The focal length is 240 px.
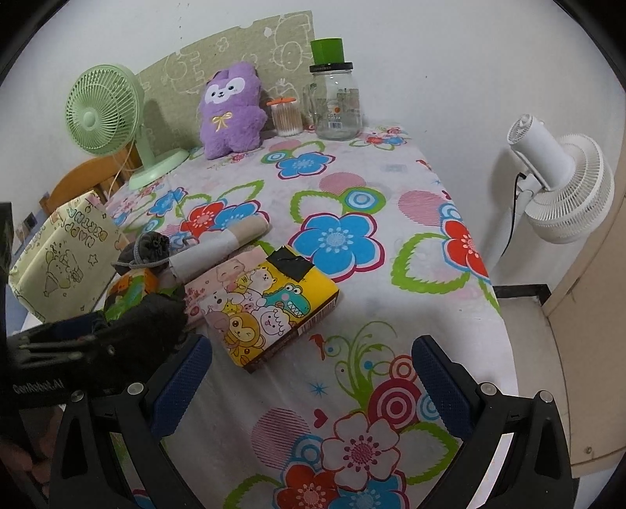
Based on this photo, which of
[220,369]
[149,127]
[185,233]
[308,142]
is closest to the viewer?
[220,369]

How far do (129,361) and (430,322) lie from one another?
18.6 centimetres

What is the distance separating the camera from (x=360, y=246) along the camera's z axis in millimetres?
193

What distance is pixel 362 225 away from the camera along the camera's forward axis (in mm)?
210

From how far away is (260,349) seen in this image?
12.1 cm

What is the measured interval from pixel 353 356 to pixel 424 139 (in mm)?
539

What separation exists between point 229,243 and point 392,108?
0.469 meters

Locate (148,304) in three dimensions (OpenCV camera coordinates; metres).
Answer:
(-0.105, 0.024, 0.129)

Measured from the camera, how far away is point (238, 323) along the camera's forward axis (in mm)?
127

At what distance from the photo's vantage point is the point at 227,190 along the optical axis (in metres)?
0.300

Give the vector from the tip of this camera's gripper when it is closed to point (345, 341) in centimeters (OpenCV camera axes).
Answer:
(2.0, 0.8, 1.1)

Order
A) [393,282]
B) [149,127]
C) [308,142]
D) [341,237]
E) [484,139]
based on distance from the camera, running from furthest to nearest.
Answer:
1. [149,127]
2. [484,139]
3. [308,142]
4. [341,237]
5. [393,282]

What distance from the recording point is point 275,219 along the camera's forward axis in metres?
0.235

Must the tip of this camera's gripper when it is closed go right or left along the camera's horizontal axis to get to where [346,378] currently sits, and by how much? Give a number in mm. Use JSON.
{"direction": "right", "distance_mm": 18}

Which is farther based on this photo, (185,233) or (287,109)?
(287,109)

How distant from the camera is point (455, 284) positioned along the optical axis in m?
0.153

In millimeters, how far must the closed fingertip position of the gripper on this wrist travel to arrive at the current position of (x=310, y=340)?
17

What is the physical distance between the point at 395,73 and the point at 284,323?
0.532 meters

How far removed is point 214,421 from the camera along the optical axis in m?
0.113

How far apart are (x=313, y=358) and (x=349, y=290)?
0.179ft

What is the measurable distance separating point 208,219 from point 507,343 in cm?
30.7

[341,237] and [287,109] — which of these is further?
[287,109]

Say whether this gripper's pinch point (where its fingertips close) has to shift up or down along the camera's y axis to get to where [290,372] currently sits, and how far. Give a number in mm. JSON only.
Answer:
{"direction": "down", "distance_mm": 24}

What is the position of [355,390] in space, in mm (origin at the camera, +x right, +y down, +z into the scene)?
(24, 67, 119)

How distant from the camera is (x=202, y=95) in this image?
37.6 cm

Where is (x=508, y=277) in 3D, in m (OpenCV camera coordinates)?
(0.842, 0.040, 0.773)

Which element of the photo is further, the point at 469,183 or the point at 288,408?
the point at 469,183
